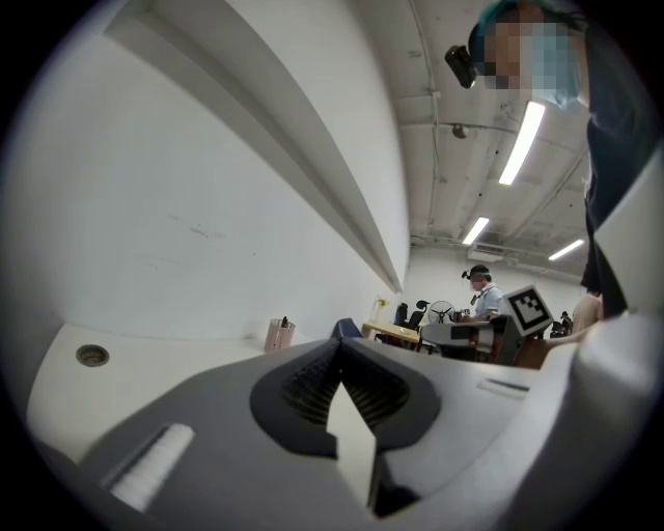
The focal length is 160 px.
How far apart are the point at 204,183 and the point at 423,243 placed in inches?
205.26

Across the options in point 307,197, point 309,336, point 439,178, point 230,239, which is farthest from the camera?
point 439,178

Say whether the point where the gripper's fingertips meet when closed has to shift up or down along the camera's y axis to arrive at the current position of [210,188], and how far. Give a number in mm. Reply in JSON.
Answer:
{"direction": "up", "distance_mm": 247}

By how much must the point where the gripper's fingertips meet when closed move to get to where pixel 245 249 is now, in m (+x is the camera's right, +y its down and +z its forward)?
(-0.277, -0.097, 0.327)

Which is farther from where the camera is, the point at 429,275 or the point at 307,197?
the point at 429,275

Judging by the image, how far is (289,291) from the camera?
0.63 m

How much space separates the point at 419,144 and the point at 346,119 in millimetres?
1980

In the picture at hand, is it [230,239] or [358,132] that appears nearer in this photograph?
[230,239]

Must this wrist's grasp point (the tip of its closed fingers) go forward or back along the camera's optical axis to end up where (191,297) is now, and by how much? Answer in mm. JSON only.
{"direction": "forward", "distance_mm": 199}

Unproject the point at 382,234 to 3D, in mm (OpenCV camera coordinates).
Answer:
(368, -222, 1155)

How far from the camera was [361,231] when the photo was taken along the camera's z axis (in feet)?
3.85

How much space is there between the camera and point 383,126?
92.9 centimetres

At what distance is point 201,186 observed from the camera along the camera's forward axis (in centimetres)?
29.7

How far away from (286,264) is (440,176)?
3.02m

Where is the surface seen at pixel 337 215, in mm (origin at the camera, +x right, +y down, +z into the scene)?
(22, -284, 886)

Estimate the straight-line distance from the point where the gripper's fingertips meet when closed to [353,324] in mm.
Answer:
1273

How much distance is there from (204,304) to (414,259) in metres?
5.26

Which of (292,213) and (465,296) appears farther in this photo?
(465,296)

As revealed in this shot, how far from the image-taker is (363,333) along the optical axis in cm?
176.2

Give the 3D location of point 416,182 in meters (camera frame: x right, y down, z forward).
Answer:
(1.460, -1.453, 2.402)

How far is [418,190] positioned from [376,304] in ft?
7.38

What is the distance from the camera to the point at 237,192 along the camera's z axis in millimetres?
384

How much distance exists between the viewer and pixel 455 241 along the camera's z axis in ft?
12.16

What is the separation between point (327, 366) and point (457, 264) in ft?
18.03

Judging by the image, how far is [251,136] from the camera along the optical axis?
0.37m

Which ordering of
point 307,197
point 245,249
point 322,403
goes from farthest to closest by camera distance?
point 307,197, point 245,249, point 322,403

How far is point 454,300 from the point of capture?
12.634ft
